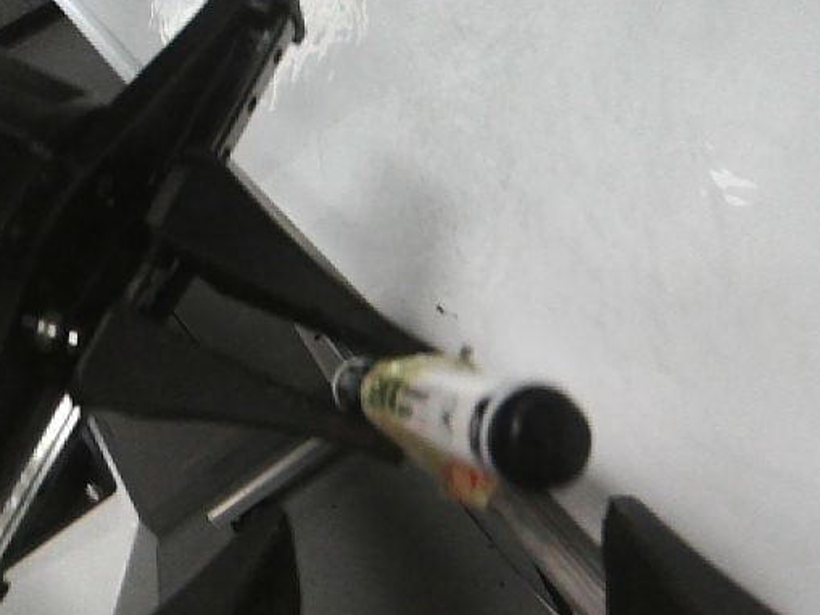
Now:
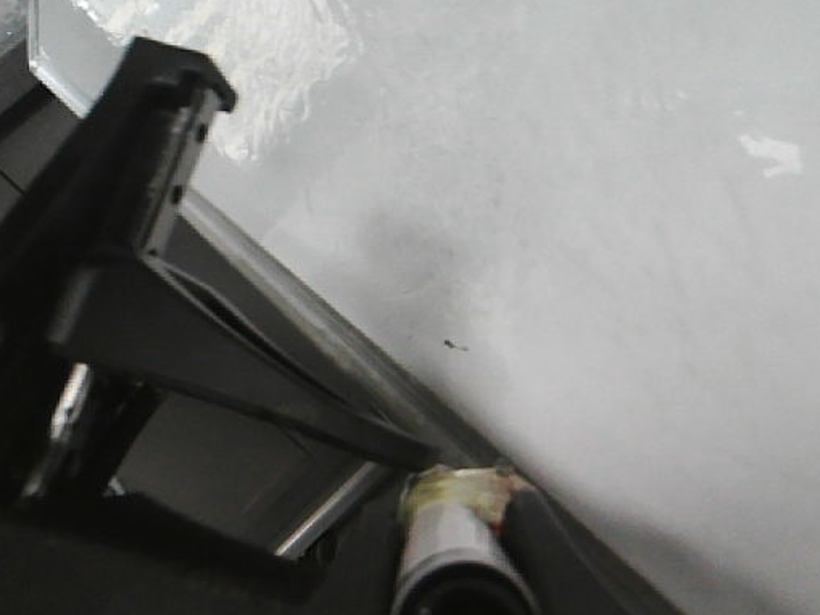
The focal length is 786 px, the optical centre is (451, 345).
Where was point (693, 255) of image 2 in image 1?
[674, 255]
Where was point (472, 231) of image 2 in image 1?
[477, 207]
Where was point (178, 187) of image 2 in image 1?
moved
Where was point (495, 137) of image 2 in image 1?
[511, 125]
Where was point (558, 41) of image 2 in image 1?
[581, 47]
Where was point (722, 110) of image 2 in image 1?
[717, 132]
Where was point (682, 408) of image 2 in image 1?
[645, 387]
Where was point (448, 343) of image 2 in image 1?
[439, 309]
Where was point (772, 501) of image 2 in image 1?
[710, 475]
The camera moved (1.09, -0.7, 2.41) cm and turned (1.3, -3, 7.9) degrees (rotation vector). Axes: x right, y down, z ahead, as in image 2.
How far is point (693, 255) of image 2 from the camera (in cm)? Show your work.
In image 1: (674, 255)
Lens distortion: small
With the camera's turn undone = (674, 255) rotated by (-1.3, 3, -7.9) degrees = (705, 239)
Disparity in y = 239 − 255 = -16 px
Pixels from centre = 239 − 345 = -106 px
Depth = (focal length × move down − pixels from centre × move ahead) ÷ disparity = (786 × (-0.7) − (-106) × 2.41) ÷ (-16) = (-550.2 − (-255.46)) ÷ (-16) = -294.74 ÷ (-16) = 18.4 cm
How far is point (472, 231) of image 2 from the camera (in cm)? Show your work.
In image 1: (477, 207)
Lens distortion: small
With the camera's turn undone = (477, 207) rotated by (-1.3, 3, -7.9) degrees = (500, 220)
Disparity in x = 500 − 472 = 28 px
Pixels from centre = 500 − 451 = 49 px
Depth = (focal length × move right − pixels from centre × move ahead) ÷ disparity = (786 × 1.09 − 49 × 2.41) ÷ 28 = (856.74 − 118.09) ÷ 28 = 738.65 ÷ 28 = 26.4 cm
